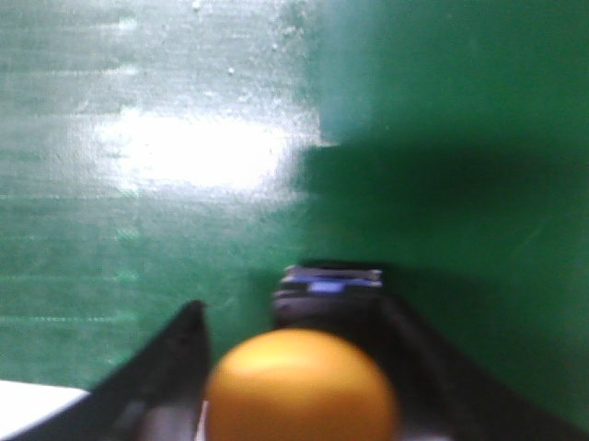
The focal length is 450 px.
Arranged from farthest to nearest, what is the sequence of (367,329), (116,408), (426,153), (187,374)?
(426,153) → (367,329) → (187,374) → (116,408)

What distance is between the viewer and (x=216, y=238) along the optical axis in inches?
5.76

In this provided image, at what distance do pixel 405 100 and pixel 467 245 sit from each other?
0.05m

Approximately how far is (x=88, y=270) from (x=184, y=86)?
7.0 centimetres

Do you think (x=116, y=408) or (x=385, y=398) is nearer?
(x=116, y=408)

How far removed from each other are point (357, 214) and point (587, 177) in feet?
0.22

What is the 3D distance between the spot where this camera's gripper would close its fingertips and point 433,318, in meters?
0.05

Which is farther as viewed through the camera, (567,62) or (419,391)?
(567,62)

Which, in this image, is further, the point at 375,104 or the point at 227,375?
the point at 375,104

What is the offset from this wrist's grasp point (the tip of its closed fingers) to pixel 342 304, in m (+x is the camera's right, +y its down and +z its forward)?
(0.010, -0.007, 0.002)

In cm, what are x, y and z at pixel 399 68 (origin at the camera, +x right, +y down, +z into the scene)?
(3.2, -4.1, 13.3)

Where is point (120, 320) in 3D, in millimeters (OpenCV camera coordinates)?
(-59, 38, 156)

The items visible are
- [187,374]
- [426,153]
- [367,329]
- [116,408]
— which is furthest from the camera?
[426,153]

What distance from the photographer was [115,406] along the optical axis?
0.229 ft

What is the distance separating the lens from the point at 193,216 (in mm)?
146

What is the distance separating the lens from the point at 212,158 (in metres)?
0.14

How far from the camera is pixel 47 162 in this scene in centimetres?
15.0

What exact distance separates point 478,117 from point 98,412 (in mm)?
120

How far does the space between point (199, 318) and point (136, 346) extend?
0.07m

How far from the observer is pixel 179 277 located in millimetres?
150

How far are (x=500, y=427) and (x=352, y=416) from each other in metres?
0.03

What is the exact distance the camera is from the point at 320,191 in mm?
141

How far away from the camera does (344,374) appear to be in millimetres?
94

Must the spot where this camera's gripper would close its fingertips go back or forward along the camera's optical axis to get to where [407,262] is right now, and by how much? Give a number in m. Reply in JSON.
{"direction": "forward", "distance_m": 0.024}

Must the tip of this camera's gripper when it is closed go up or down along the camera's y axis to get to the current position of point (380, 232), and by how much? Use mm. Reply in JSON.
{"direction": "up", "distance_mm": 25}

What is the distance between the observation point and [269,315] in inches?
5.82

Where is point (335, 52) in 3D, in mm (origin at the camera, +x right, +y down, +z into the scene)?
(13, -47, 135)
